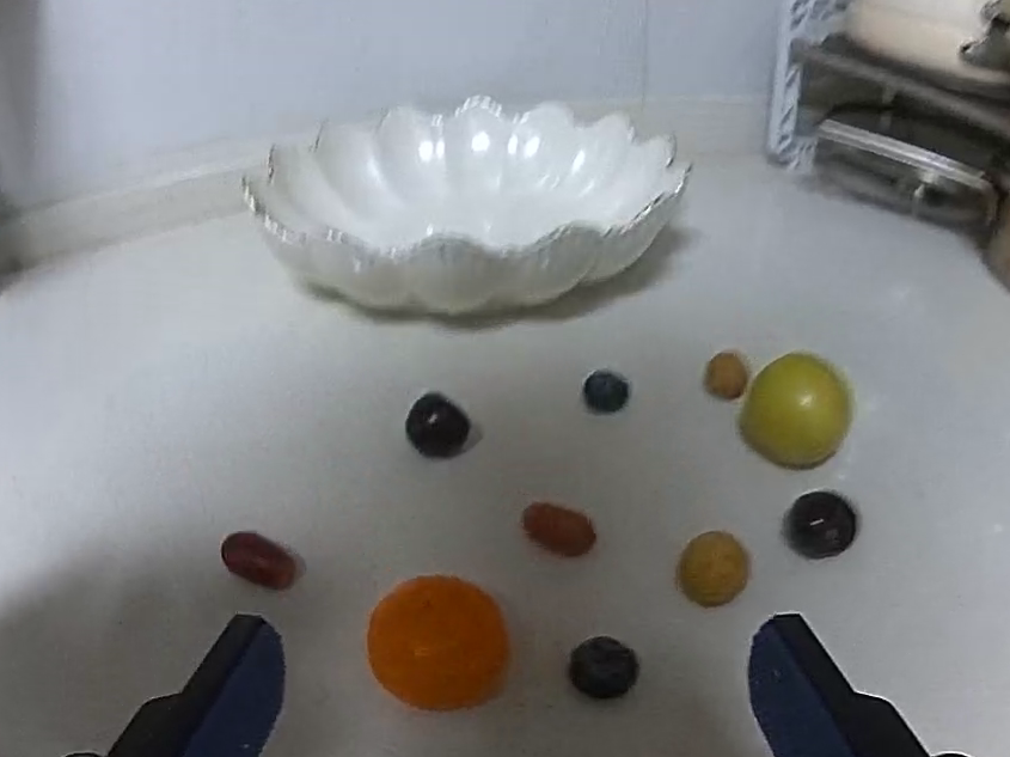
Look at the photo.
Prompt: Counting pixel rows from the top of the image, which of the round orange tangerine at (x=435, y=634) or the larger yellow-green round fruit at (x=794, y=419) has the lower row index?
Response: the larger yellow-green round fruit

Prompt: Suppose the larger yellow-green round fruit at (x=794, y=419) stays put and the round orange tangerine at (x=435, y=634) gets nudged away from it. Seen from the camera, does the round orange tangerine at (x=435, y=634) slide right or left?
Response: left

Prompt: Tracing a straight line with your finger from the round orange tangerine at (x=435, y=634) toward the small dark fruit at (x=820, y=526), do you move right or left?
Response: right

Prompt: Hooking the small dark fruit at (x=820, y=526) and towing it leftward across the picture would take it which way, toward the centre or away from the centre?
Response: toward the centre

